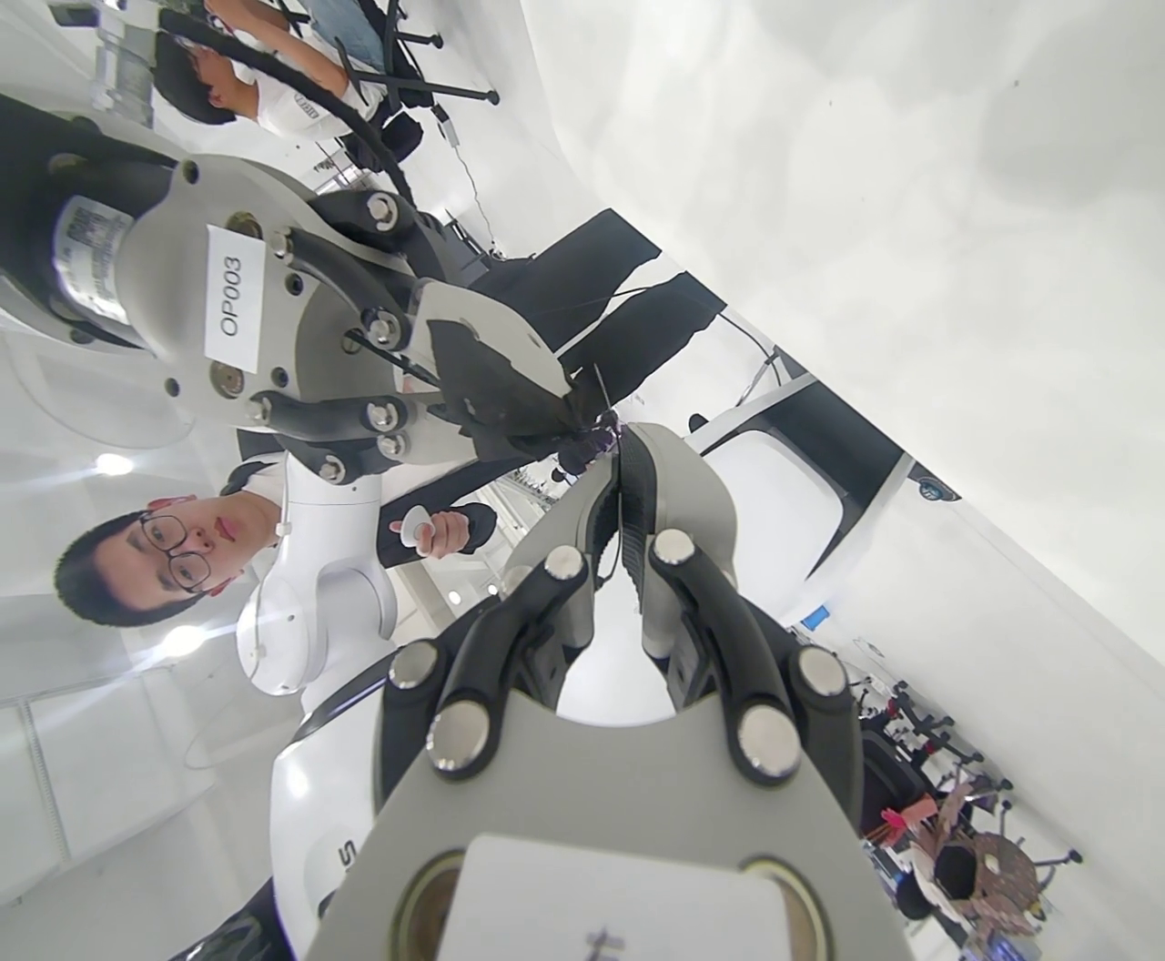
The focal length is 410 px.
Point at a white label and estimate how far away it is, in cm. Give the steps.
Position in the image: (237, 258)
Opposite edges: (233, 365), (236, 233)
Apparent size = √((236 - 233)² + (365 - 233)²) = 132 px
Real size ≈ 3.5 cm
Distance = focal length · real size / apparent size = 410 · 3.5 / 132 = 10.9 cm
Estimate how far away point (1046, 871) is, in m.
2.77
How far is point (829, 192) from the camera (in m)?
0.23
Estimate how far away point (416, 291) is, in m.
0.10
